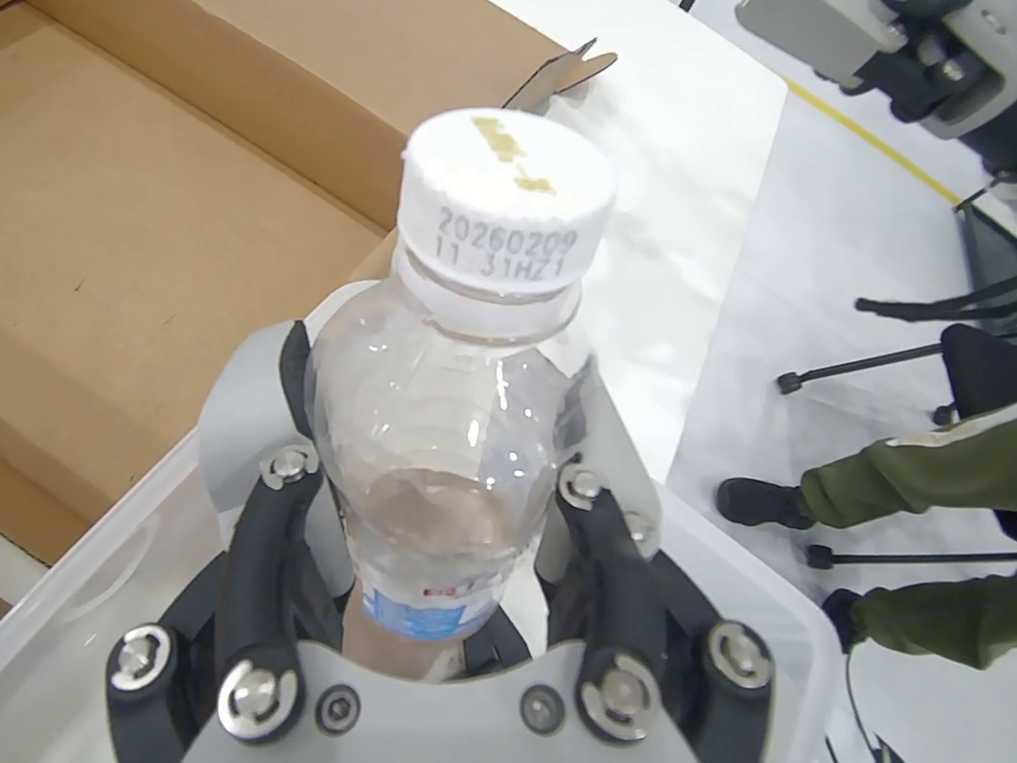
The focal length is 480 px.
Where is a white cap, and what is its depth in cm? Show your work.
Location: (506, 199)
Edge pixels: (401, 192), (610, 212)
Span in pixels = √((610 - 401)² + (212 - 192)²) = 210 px
Real span ≈ 3.2 cm
Depth = focal length × real span / span in pixels = 480 × 3.2 / 210 = 7.3 cm
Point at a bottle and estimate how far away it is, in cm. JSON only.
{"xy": [448, 375], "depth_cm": 9.2}
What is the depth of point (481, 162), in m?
0.073
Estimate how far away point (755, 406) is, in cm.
126.4
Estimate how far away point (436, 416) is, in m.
0.092
